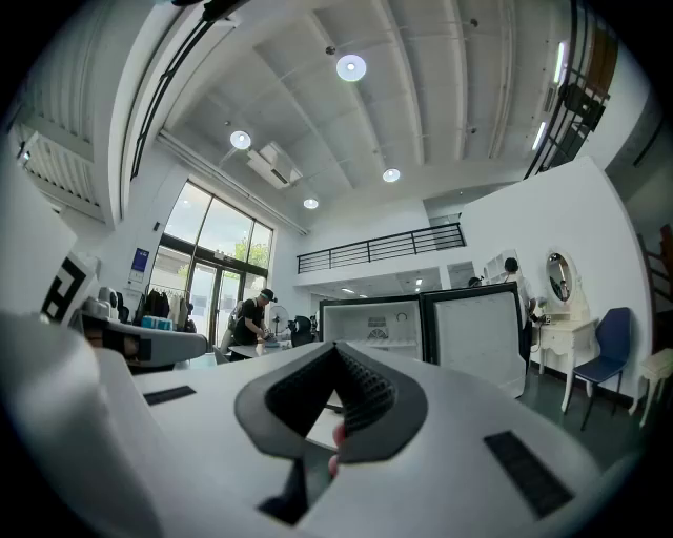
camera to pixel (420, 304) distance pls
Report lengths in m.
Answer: 0.48 m
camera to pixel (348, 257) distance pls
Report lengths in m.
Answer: 5.16 m
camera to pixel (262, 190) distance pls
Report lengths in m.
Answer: 4.50 m
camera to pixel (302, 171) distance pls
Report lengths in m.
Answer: 4.64 m
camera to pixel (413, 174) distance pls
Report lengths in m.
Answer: 4.72 m
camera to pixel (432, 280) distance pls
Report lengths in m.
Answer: 4.65 m
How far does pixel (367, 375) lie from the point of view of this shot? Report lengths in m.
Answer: 0.07 m
